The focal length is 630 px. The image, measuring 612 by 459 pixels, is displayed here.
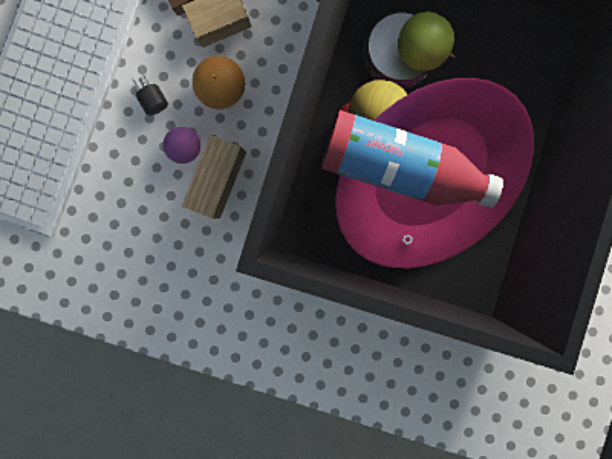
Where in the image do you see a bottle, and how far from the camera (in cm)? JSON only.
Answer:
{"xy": [406, 164], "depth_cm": 55.5}

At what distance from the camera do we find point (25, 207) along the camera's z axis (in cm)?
74.2

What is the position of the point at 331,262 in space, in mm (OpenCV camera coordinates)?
(31, 38, 752)

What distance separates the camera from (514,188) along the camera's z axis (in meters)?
0.72

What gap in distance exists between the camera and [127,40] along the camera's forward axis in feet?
2.47

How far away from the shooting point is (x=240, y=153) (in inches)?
28.22

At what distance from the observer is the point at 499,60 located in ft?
2.44

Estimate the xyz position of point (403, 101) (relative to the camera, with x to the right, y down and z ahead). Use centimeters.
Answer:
(9.3, -12.3, 59.8)

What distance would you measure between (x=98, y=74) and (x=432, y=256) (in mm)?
445

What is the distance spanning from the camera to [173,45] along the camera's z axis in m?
0.75

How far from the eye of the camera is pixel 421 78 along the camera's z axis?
2.360 feet

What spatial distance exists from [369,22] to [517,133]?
0.22 meters

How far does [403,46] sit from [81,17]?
378mm

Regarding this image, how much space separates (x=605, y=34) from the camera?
0.65 metres
